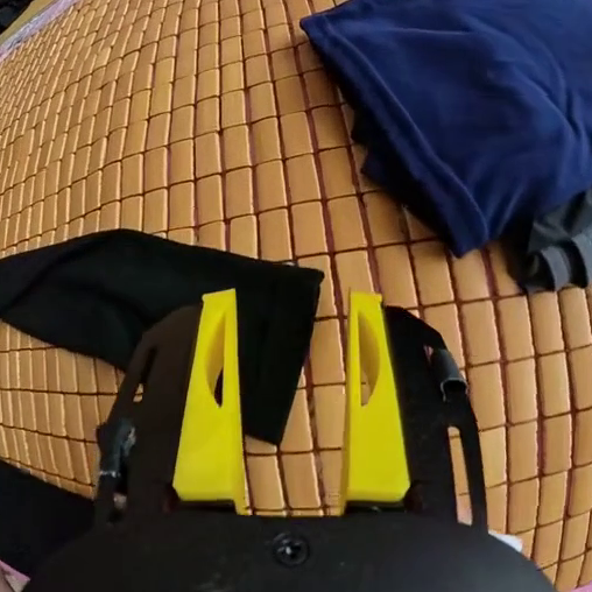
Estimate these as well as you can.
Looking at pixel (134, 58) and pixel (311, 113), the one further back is pixel (134, 58).
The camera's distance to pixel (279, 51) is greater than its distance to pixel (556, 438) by 8.2 centimeters.
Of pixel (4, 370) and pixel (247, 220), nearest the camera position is pixel (247, 220).
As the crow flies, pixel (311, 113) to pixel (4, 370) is 37.7 centimeters.
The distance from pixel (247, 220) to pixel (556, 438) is 24.6 centimeters.
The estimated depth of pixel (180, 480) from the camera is 5.9 centimeters.
